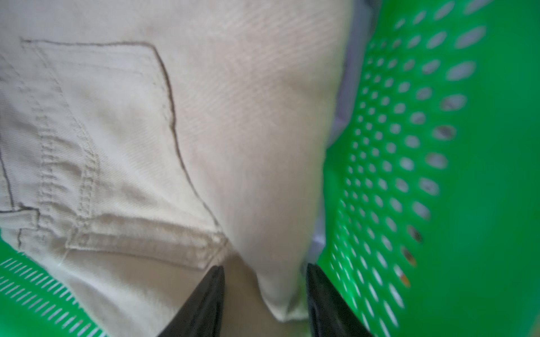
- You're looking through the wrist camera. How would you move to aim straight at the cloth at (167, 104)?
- 44 millimetres to the left, 74 millimetres up
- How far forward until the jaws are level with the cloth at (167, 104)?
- 23 millimetres
